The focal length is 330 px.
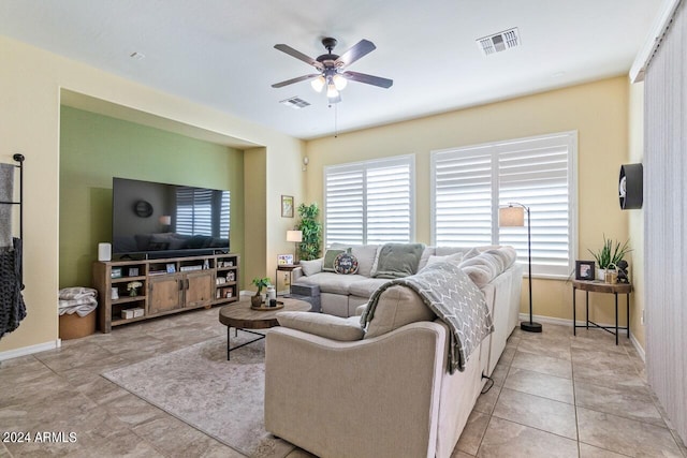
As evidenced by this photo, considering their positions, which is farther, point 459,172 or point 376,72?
point 459,172

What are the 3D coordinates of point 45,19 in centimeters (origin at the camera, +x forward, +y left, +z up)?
(282, 252, 177)

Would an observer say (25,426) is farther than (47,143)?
No

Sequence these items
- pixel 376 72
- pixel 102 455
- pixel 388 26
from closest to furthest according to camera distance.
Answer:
pixel 102 455, pixel 388 26, pixel 376 72

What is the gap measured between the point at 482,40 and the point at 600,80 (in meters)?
1.96

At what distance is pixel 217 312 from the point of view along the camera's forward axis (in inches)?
192

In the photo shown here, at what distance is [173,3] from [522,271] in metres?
4.50

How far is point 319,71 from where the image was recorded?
3432mm

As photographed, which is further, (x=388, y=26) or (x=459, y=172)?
(x=459, y=172)

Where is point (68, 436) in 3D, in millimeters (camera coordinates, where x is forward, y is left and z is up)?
(1962, 1624, -1222)

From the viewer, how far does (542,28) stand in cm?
291

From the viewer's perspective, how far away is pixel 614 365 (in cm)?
294

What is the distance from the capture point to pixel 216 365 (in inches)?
117

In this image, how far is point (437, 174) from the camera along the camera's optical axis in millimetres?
5098

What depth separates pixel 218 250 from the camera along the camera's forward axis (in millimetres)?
5367

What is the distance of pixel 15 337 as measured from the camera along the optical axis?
314 centimetres

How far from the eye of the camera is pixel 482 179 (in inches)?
185

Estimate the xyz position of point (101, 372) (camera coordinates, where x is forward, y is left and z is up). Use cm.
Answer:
(281, 204, -122)

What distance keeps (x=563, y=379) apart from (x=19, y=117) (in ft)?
17.8

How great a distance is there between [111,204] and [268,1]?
11.4ft

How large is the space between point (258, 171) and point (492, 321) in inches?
187

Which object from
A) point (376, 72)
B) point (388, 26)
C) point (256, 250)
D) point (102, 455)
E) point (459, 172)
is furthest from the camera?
point (256, 250)

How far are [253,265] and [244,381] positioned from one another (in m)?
3.43
